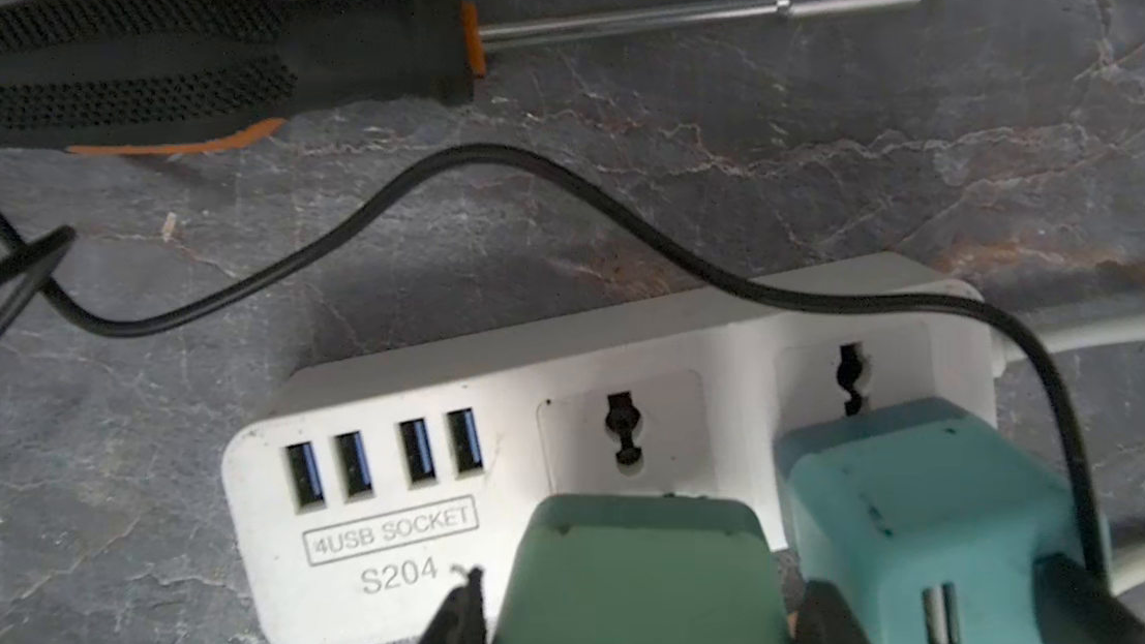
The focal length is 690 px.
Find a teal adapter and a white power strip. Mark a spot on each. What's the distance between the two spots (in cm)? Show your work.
Teal adapter: at (922, 513), depth ≈ 10.9 cm
White power strip: at (404, 457), depth ≈ 13.8 cm
Gap across the image ≈ 9.1 cm
Depth gap = 13.8 - 10.9 = 2.9 cm
Straight-line distance = √(gap across the image² + depth gap²) = √(9.1² + 2.9²) = 9.6 cm
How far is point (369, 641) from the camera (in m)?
0.141
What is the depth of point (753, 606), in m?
0.085
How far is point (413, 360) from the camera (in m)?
0.153
